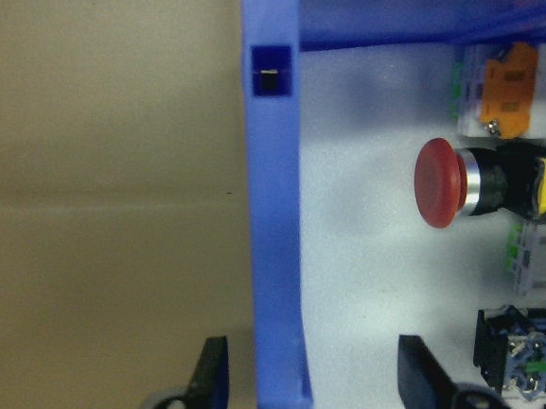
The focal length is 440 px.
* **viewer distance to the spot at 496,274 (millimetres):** 224
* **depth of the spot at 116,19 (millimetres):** 209
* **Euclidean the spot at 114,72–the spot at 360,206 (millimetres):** 138
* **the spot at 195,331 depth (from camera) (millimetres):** 246
